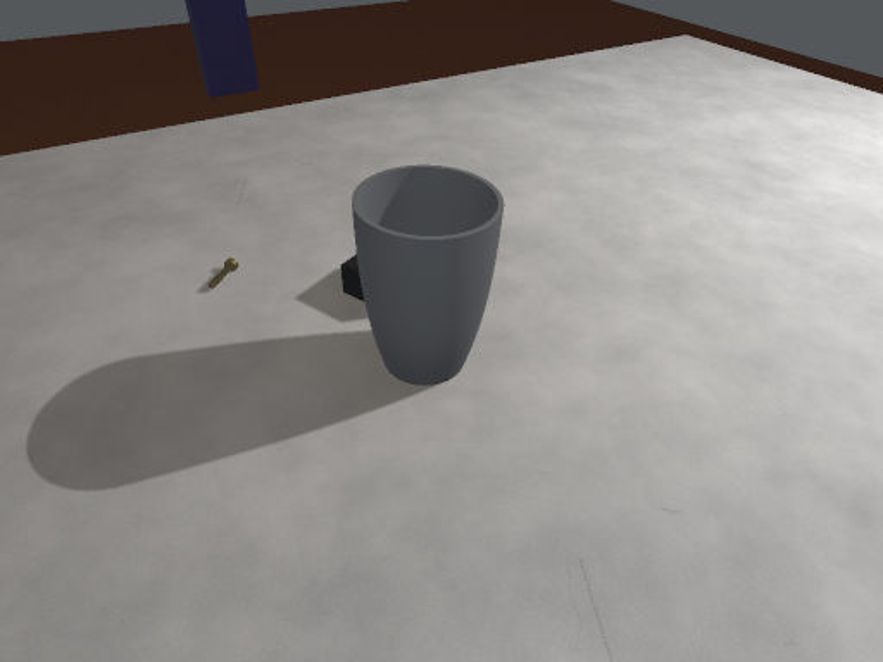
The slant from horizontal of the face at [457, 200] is 89 deg.
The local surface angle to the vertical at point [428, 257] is 0 deg.
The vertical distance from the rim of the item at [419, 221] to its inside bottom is 8.7cm.
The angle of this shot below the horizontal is 42 deg.
